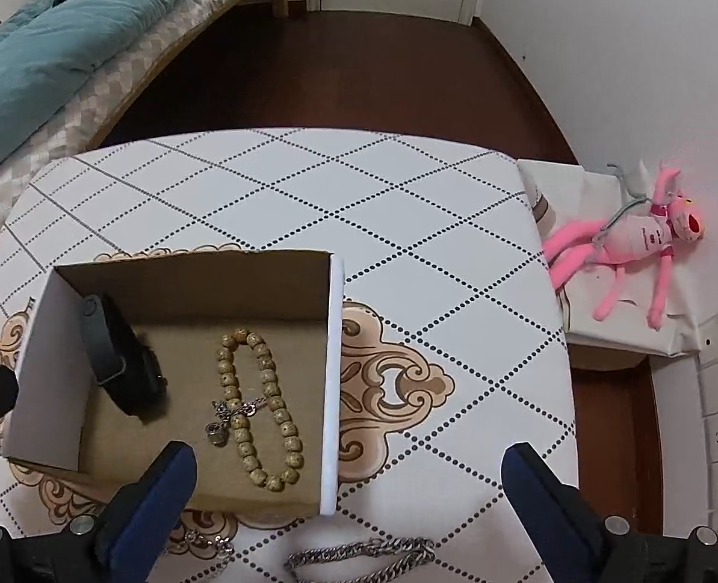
Input: I'm checking: the spot at pixel (478, 159) further than 0.7 metres from the camera?
Output: nope
Input: what is distance of the spot at pixel (542, 497) to the camera
No need to be exact.
Output: Maybe 0.07 metres.
Input: Need the closer of the spot at pixel (328, 83) and the spot at pixel (605, 343) to the camera.
Output: It's the spot at pixel (605, 343).
Input: Say whether the spot at pixel (103, 458) sits closer to the lens than the spot at pixel (431, 151) does.
Output: yep
Input: Is distance camera to the spot at pixel (550, 524) smaller than 0.2 metres?
Output: yep
